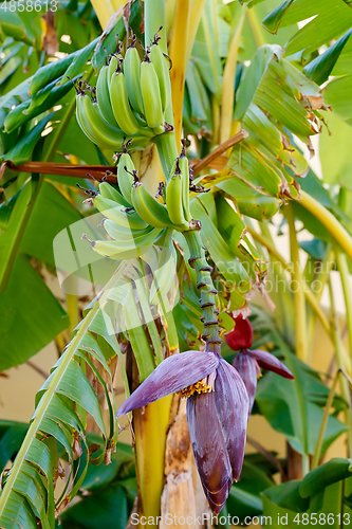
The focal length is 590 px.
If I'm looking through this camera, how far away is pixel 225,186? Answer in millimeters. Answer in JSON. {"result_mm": 1532}
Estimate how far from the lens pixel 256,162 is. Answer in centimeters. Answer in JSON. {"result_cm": 152}
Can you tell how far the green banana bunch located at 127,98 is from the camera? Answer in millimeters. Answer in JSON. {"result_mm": 1162}
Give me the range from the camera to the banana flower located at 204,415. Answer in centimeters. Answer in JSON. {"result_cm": 95}
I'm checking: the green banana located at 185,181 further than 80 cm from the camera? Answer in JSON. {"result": true}
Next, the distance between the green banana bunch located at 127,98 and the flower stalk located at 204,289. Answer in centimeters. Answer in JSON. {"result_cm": 44}
